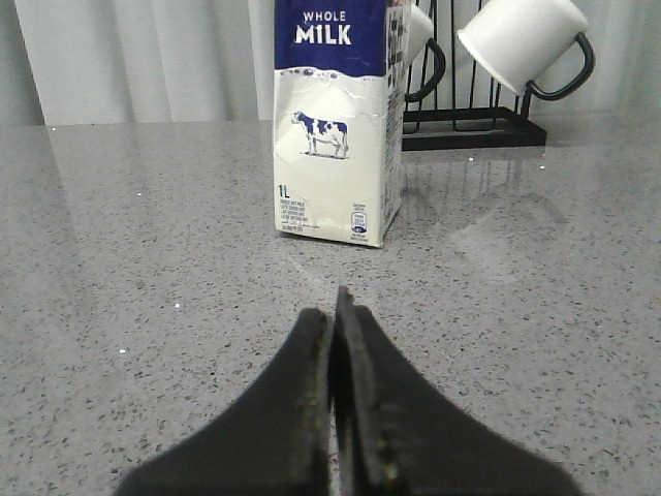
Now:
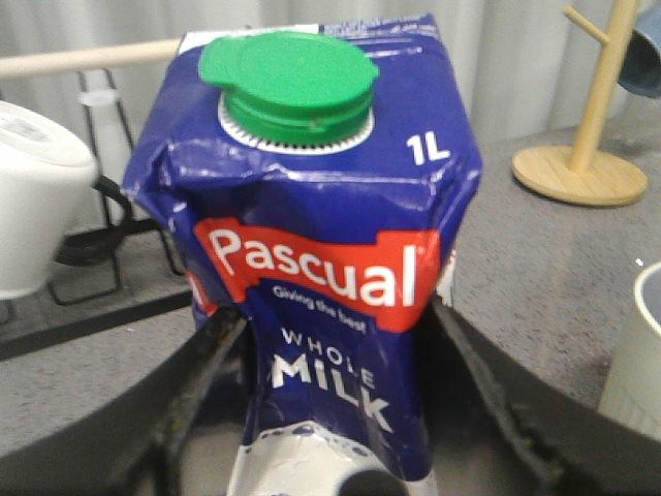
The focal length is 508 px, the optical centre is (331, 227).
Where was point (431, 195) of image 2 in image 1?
out of view
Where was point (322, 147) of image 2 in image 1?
out of view
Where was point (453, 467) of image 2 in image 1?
on the gripper
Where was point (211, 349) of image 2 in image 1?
on the gripper
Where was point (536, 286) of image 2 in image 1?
out of view
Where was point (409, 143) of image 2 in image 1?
out of view
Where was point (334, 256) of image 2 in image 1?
out of view
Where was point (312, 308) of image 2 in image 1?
out of view
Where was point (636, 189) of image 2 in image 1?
out of view
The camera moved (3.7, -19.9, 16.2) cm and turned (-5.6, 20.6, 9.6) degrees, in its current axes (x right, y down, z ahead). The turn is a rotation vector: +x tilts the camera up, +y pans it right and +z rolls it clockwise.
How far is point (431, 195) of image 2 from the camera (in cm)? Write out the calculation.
Same point in image 1: out of view, so can't triangulate
Depth ≈ 8.5 cm
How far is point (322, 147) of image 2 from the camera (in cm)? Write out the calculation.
Same point in image 1: out of view, so can't triangulate
Depth ≈ 9.1 cm
